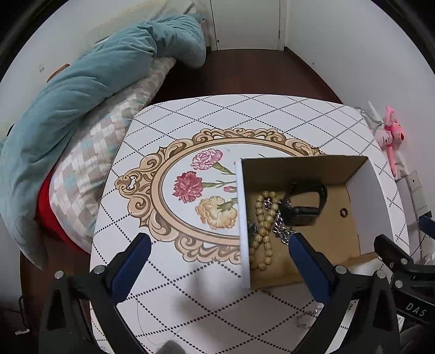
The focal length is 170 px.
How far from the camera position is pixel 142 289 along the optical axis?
0.560 ft

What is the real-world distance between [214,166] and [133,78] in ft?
1.340

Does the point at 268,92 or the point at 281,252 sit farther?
the point at 268,92

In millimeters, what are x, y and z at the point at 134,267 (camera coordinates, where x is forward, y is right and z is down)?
(80, -49, 48)

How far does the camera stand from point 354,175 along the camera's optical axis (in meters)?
0.181

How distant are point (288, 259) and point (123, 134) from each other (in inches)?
15.83

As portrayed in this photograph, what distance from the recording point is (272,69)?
1238mm

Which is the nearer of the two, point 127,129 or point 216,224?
point 216,224

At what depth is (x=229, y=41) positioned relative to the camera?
4.895ft

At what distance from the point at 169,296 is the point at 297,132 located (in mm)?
323

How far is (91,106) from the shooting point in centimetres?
27.9

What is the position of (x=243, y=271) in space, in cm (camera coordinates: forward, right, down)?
(11.5, 1.8, 6.6)

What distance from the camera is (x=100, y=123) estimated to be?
0.999 ft

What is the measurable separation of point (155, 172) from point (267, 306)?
0.810 ft

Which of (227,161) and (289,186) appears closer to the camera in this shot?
(289,186)

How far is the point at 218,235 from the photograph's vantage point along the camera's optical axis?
0.199m

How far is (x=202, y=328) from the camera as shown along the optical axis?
0.475 feet
